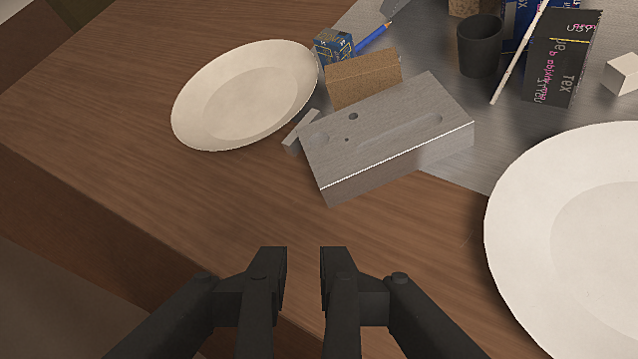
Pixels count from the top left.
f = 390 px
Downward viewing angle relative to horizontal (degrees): 50°
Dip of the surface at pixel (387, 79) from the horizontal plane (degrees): 90°
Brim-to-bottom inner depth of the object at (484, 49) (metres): 0.05 m
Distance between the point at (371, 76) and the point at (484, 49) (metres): 0.12 m
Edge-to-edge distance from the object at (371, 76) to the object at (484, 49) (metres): 0.07 m
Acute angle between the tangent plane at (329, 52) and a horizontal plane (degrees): 90°
